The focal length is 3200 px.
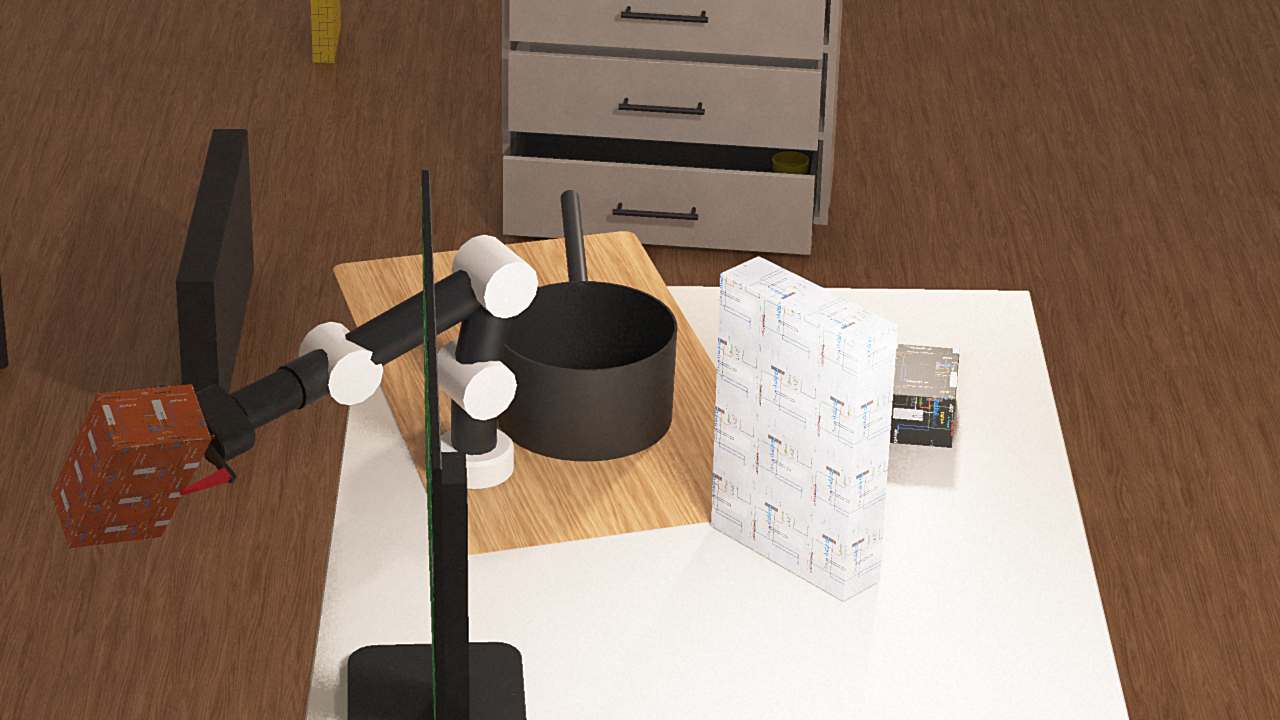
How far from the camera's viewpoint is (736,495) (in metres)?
3.301

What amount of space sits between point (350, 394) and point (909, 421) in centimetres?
61.5

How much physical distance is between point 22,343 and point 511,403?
201.2 centimetres

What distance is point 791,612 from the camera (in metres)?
3.217

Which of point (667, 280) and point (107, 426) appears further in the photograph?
point (667, 280)

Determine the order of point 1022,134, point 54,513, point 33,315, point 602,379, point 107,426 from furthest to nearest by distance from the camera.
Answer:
point 1022,134 > point 33,315 > point 54,513 > point 602,379 > point 107,426

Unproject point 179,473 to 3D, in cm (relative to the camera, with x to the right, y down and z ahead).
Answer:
(-45.4, 11.2, 315.4)

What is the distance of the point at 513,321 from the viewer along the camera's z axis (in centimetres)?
353.9

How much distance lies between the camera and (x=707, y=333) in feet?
12.160

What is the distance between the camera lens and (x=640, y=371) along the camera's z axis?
3419 mm

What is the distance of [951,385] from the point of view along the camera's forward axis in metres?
3.491

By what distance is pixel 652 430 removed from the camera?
347.6cm

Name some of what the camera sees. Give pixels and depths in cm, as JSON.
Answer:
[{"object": "pot", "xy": [589, 341], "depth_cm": 360.1}]

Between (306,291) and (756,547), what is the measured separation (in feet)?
7.442

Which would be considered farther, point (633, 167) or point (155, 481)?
point (633, 167)

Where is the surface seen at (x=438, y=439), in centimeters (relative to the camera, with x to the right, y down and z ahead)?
(-16.6, 6.5, 263.5)

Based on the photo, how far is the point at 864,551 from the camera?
126.97 inches

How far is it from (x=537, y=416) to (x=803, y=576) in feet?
1.199
